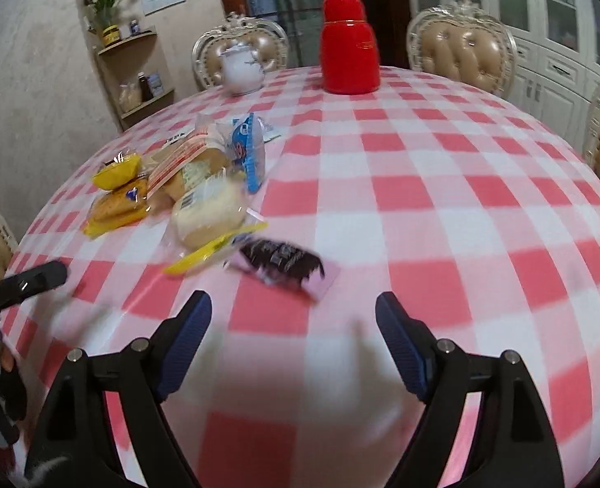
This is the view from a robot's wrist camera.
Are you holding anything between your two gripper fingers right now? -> No, there is nothing held between my gripper fingers.
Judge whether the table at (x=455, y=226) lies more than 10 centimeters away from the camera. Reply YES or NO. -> YES
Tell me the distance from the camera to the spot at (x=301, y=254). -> about 17.3 centimeters
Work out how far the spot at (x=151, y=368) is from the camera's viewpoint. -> about 6.6 centimeters
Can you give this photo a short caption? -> Packaged snacks on a checked tablecloth
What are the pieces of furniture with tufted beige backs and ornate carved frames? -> Chairs
